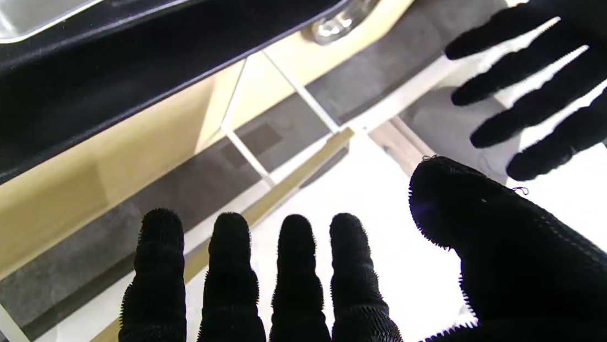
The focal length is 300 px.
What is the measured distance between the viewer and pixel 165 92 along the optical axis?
205mm

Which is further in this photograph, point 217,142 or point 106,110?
point 217,142

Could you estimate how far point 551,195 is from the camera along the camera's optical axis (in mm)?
803

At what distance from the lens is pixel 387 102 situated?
0.770 meters

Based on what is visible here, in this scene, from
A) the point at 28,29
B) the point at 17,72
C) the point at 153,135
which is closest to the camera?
the point at 28,29

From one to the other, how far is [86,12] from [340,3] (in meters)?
0.214

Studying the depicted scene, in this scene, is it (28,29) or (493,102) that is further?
(493,102)

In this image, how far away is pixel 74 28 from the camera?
0.615 feet

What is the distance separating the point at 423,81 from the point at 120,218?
2.516 feet

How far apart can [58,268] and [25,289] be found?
0.040 meters

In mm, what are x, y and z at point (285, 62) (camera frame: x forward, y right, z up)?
(490, -28, 176)

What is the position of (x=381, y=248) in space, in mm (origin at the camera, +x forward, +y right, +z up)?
(566, 148, -148)

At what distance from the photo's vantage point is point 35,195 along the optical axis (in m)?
0.294

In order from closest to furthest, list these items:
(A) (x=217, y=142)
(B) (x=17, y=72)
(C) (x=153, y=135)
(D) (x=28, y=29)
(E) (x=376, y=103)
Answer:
(D) (x=28, y=29) → (B) (x=17, y=72) → (C) (x=153, y=135) → (A) (x=217, y=142) → (E) (x=376, y=103)

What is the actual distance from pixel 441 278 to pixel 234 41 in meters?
0.564

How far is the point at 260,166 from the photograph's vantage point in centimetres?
52.2

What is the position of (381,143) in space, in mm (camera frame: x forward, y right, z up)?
(704, 185, 64)

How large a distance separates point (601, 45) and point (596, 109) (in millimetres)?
41

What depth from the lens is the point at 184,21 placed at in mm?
229

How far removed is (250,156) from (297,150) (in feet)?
0.303

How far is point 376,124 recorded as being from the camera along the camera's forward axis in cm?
73.2

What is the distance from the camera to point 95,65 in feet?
0.631
